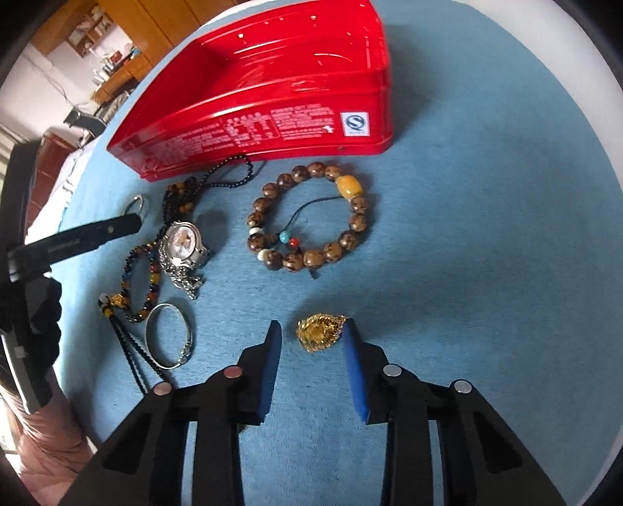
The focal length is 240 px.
Input: What's the range from the camera to the spot at x=378, y=297?
Output: Roughly 124 mm from the viewpoint.
Input: How far does the camera sit from the spot at x=396, y=146?
Output: Its depth is about 147 mm.
Input: Estimate the distance that separates the spot at x=321, y=293 and the spot at x=314, y=338.
Output: It comes to 25 mm.
Input: What depth would a depth sensor at the camera report for the spot at x=416, y=312?
Output: 117 mm.
Input: the camera and the spot at x=437, y=441 more than 40 mm apart? (Y/N)
Output: Y.
Input: Estimate the camera's range to the spot at x=128, y=171.
Output: The camera is 231 mm from the spot at x=128, y=171.
Input: What's the as-the-crow-flies distance from the spot at x=378, y=297 to the spot at x=396, y=146?
Output: My estimate is 105 mm.
